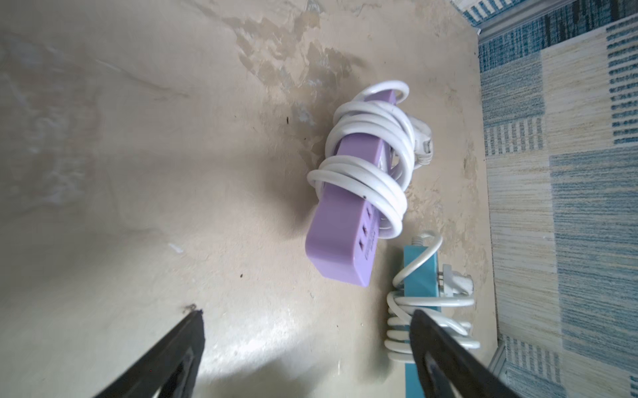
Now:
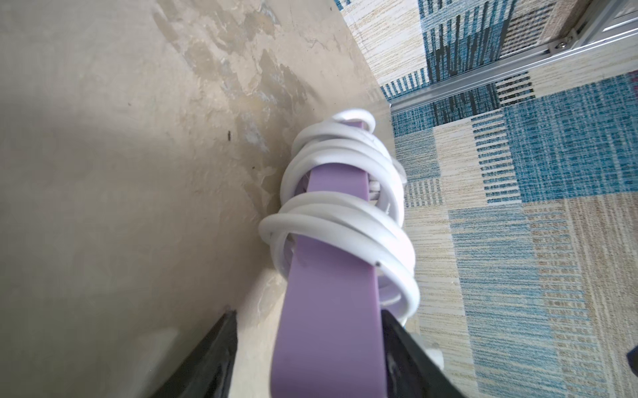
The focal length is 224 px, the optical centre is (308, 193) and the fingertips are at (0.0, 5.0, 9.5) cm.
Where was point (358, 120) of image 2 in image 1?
[387, 90]
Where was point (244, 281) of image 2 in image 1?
[302, 210]
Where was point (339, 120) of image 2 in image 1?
[367, 94]
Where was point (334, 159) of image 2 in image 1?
[356, 130]
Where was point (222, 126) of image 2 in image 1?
[283, 114]
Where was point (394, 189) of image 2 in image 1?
[403, 151]
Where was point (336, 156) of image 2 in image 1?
[358, 127]
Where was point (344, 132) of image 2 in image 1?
[365, 108]
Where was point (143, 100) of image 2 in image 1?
[240, 112]
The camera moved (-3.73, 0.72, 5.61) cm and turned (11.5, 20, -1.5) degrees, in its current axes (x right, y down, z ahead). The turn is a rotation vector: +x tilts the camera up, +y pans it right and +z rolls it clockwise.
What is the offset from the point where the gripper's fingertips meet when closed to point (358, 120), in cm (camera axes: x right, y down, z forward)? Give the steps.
Match in image 1: (387, 90)
Lens distortion: small
With the camera's turn undone = (387, 90) rotated by (-11.5, -20, 1.5) degrees = (305, 146)
Parallax in x = 305 - 358 = -53 px
Pixels from centre = 305 - 308 = -3 px
Depth = (focal length * move right - pixels from centre * move ahead) / parallax = (224 * (-3.73) - (-3) * 5.61) / (-53) = (-835.52 - (-16.83)) / (-53) = -818.69 / (-53) = 15.4 cm
Right of the camera ~ 3.4 cm
Down from the camera ~ -4.8 cm
From the fingertips = (right, down, depth) - fingertips = (3.4, -4.8, 15.4) - (0.0, 5.0, 9.5) = (3.4, -9.8, 5.9) cm
If I closed now, would that point be between the fingertips? no
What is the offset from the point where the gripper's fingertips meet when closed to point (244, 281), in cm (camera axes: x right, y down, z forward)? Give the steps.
Match in image 1: (302, 210)
Lens distortion: small
With the camera's turn undone = (302, 210) rotated by (-11.5, -20, 1.5) degrees = (216, 259)
Parallax in x = 216 - 244 = -28 px
Pixels from centre = 216 - 308 = -92 px
Depth = (focal length * move right - pixels from centre * move ahead) / parallax = (224 * (-3.73) - (-92) * 5.61) / (-28) = (-835.52 - (-516.12)) / (-28) = -319.4 / (-28) = 11.4 cm
Right of the camera ~ -3.3 cm
Down from the camera ~ 4.2 cm
From the fingertips = (right, down, depth) - fingertips = (-3.3, 4.2, 11.4) - (0.0, 5.0, 9.5) = (-3.3, -0.8, 1.9) cm
If I closed now, would that point be between the fingertips? no
